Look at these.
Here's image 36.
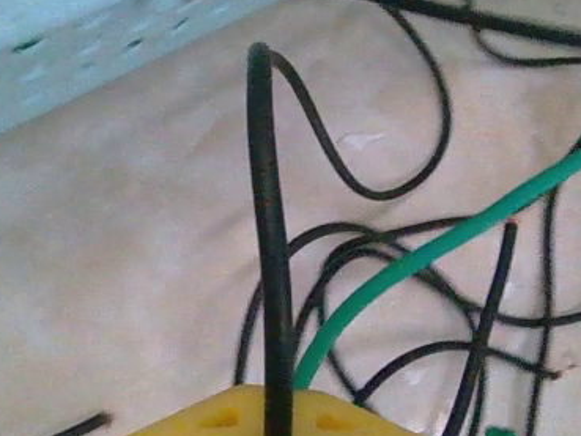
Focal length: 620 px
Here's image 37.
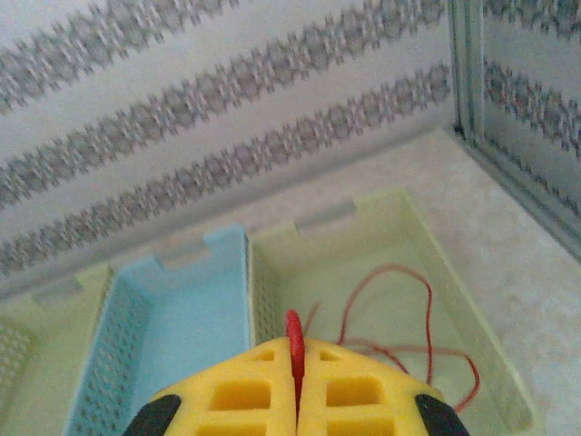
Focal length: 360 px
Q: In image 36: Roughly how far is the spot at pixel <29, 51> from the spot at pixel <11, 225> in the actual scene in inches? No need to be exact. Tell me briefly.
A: Close to 2 inches.
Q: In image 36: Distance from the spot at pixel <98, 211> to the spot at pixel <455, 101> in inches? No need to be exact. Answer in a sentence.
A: The distance is about 5 inches.
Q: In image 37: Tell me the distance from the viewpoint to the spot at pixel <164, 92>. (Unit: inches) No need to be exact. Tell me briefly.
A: Approximately 22 inches.
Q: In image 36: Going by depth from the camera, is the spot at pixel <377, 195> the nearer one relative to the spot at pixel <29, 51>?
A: no
